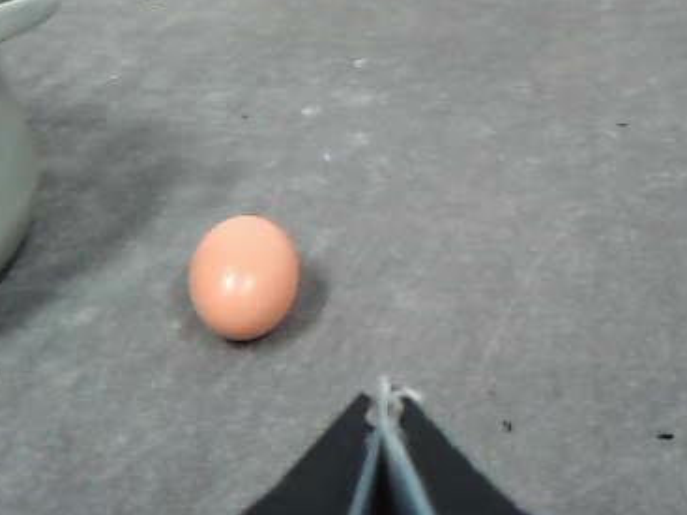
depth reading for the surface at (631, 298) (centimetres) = 34.0
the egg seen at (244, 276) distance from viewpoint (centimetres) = 31.8
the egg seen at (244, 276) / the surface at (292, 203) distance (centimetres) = 11.2
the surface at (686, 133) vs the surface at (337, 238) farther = surface at (686, 133)
